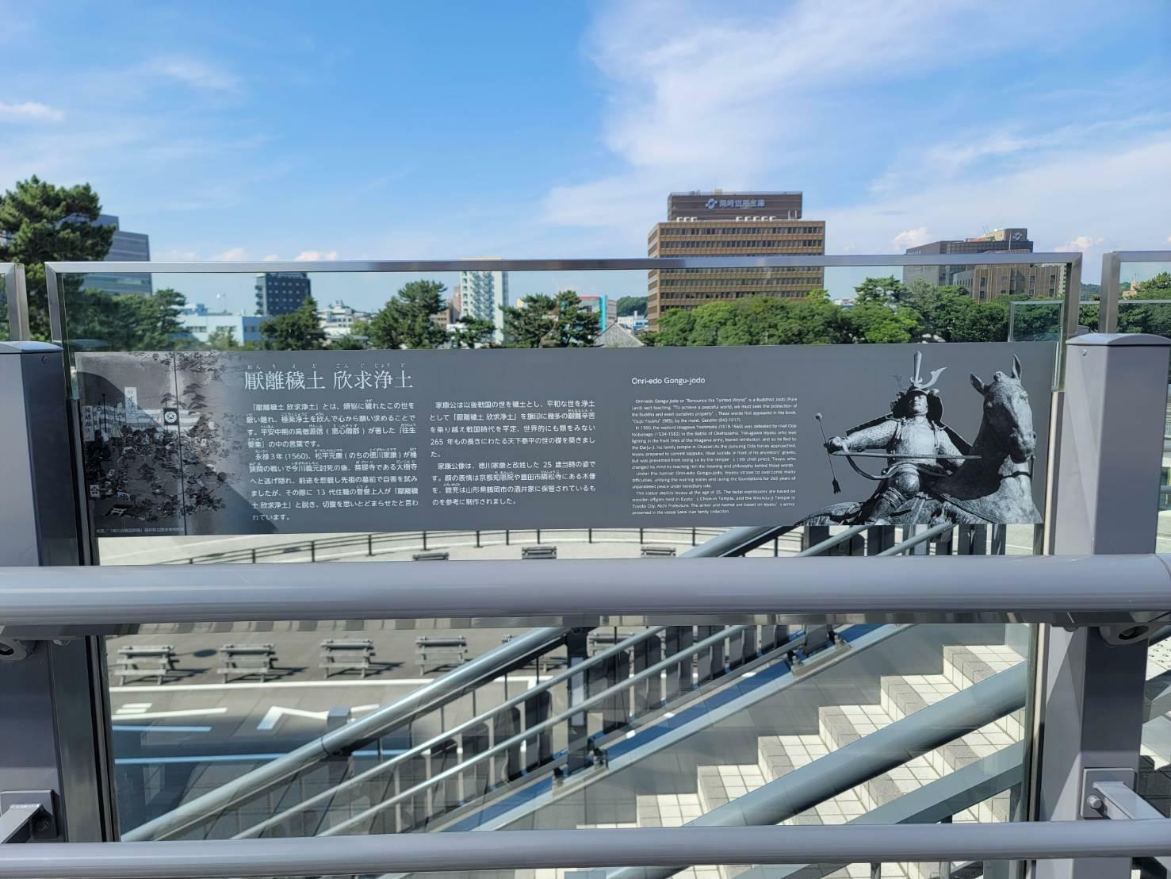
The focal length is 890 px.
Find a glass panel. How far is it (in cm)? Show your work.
Location: (594, 291)
Opposite edges: (66, 312), (1058, 297)
Size in pixels = sqrt((1058 - 66)^2 + (312 - 297)^2) = 992 px
Real size: about 117.4 cm
Depth = focal length * real size / size in pixels = 890 * 117.4 / 992 = 105.3 cm
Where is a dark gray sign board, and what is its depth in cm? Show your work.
Location: (561, 441)
Opposite edges: (83, 441), (1046, 427)
Size in pixels = sqrt((1046 - 83)^2 + (441 - 427)^2) = 963 px
Real size: about 111.7 cm
Depth = focal length * real size / size in pixels = 890 * 111.7 / 963 = 103.2 cm
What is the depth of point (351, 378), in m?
1.028
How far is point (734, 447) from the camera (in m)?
1.027
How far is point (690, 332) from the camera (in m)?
1.046
